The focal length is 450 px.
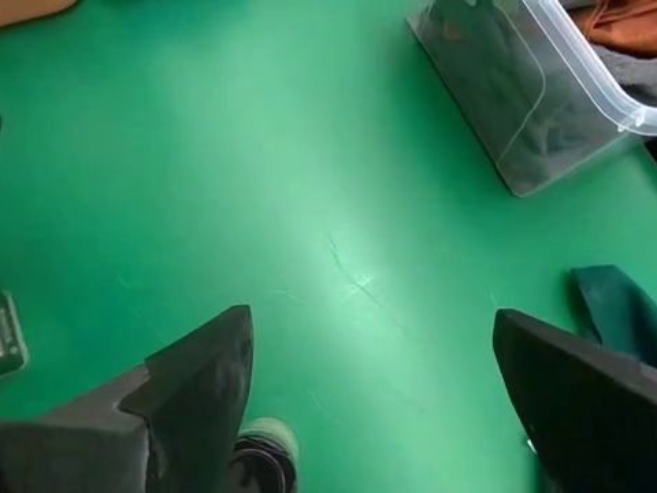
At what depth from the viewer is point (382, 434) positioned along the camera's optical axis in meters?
0.310

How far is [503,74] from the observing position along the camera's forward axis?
318 millimetres

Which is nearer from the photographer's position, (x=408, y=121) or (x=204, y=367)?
(x=204, y=367)

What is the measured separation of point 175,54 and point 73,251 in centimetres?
19.0

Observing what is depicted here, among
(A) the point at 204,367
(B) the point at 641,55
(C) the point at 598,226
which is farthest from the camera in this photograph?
(C) the point at 598,226

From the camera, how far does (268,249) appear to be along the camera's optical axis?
1.128 ft

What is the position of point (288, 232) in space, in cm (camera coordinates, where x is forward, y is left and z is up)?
(34.9, 3.1, 1.1)

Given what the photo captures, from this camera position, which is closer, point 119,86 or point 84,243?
point 84,243

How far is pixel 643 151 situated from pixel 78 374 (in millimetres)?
501

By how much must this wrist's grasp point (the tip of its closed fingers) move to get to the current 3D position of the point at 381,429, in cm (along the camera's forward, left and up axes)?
(20.2, -2.5, -10.9)

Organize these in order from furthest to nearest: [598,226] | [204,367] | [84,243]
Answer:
[598,226] → [84,243] → [204,367]

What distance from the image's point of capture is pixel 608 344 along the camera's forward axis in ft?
1.062

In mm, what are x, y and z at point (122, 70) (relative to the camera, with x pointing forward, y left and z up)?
(381, 176, 150)

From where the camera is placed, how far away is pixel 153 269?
13.11 inches

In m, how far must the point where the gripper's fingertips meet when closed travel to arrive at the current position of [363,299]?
0.230

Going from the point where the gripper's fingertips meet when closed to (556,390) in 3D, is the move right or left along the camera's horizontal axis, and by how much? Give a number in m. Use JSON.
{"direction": "right", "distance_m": 0.031}

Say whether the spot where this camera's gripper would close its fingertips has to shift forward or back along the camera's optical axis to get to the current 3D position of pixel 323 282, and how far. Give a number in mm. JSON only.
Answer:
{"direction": "forward", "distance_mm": 230}

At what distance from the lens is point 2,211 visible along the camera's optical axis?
0.337 meters

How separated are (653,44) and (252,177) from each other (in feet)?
0.934

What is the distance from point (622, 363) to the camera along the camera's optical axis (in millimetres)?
74

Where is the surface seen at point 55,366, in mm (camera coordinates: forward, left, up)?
(308, 189, -83)

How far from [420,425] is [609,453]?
26.3 cm

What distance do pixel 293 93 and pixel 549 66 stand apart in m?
0.204

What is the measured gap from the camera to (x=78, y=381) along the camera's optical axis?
306 millimetres

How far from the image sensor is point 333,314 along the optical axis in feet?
1.091

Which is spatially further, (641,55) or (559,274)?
(559,274)

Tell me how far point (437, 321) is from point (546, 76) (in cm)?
18.3
